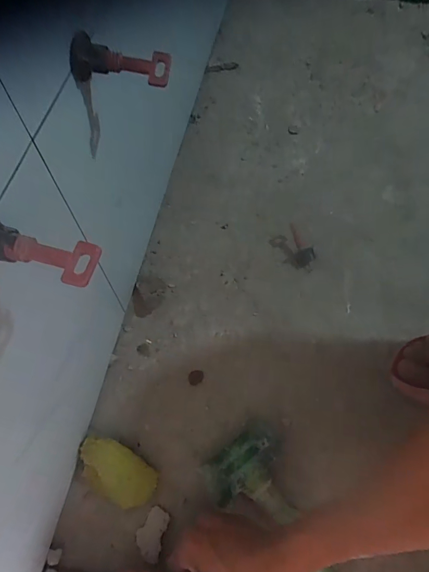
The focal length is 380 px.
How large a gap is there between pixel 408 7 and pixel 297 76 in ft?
1.089

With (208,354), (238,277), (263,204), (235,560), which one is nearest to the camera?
(235,560)

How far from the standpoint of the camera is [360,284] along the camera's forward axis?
559mm

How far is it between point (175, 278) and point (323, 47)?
0.586 meters

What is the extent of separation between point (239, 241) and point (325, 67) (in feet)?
1.472

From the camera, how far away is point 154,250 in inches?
22.94

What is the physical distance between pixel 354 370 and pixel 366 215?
25.9 centimetres

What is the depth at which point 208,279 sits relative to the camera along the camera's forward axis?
0.562 meters

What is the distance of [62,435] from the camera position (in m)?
0.400

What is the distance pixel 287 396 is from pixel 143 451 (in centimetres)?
18.7

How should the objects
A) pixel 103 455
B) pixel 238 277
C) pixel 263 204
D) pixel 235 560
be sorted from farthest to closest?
1. pixel 263 204
2. pixel 238 277
3. pixel 103 455
4. pixel 235 560

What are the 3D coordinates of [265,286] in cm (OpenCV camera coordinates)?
(7.4, 0.0, 55.6)

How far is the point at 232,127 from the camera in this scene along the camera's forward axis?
69.4 cm

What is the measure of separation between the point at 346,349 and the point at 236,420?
0.577 ft

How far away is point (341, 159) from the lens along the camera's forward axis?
0.665m

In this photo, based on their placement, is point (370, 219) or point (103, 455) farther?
point (370, 219)

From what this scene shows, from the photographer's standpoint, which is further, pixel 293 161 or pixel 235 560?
pixel 293 161

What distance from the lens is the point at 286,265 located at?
56.8cm

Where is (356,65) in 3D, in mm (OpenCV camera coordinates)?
(285, -442, 769)

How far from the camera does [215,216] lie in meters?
0.609

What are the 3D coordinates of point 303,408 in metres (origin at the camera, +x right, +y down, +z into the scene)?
(0.111, 0.152, 0.477)

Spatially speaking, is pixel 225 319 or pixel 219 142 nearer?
pixel 225 319

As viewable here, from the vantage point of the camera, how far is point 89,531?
41.9 cm
